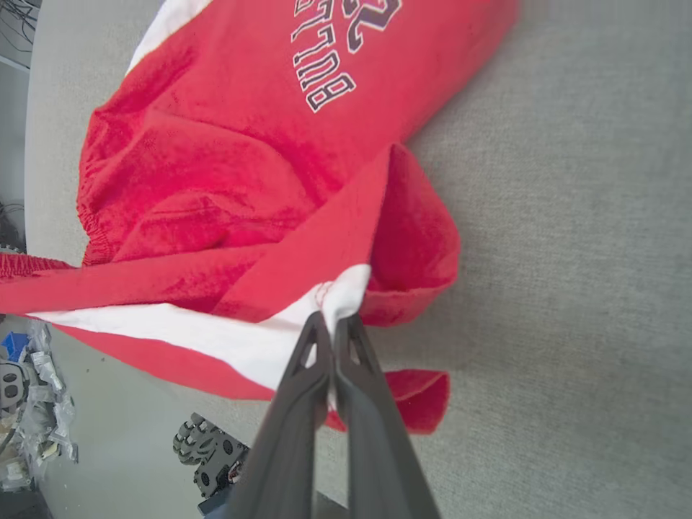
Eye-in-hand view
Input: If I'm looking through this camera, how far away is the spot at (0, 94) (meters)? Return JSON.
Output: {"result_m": 1.540}
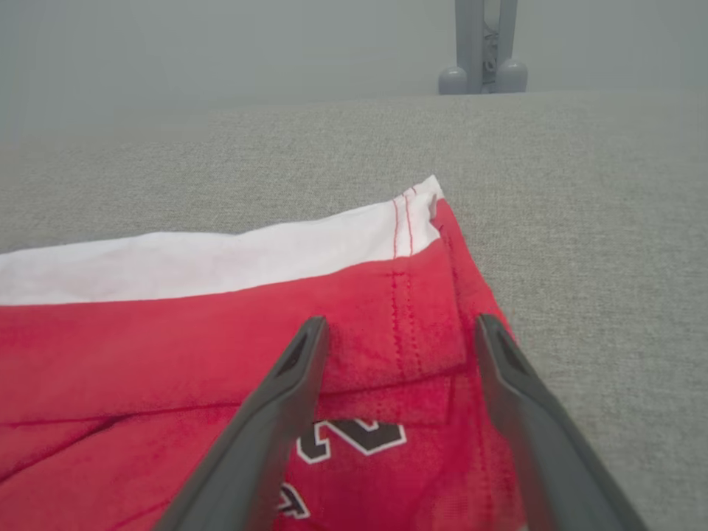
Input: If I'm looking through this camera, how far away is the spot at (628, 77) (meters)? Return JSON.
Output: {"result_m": 0.417}
